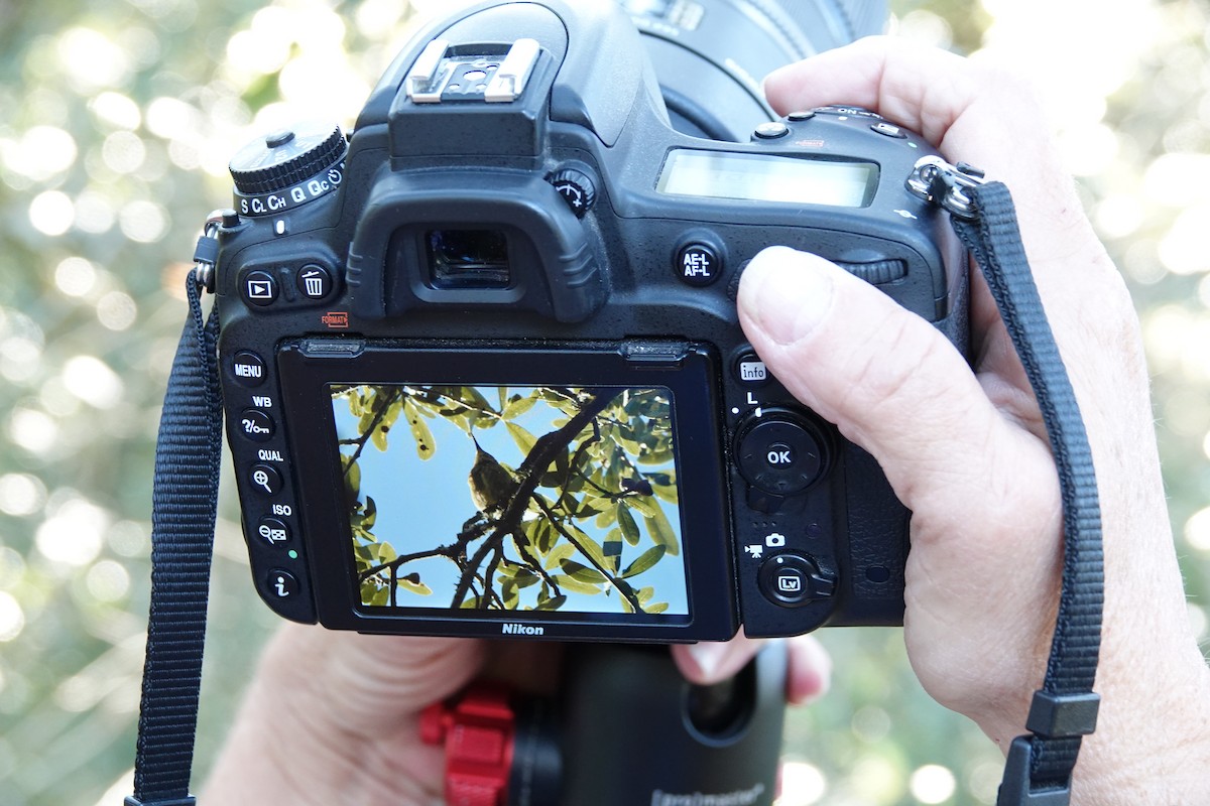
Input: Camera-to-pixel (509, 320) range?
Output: 36.0 cm
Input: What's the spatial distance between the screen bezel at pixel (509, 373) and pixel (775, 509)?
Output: 5.6 cm
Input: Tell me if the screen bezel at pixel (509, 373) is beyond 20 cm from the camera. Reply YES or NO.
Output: YES
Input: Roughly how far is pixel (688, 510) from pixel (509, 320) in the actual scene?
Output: 4.9 cm
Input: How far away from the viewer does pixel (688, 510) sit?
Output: 37.0 cm
